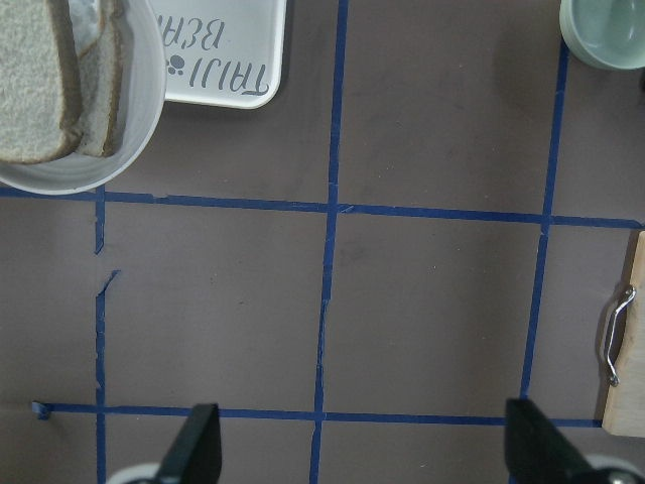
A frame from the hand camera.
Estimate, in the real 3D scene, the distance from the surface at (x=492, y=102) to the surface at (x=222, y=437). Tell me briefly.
Best guess: 0.470 metres.
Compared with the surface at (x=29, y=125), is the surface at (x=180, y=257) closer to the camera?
No.
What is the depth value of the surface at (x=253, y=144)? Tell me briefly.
0.485 metres.
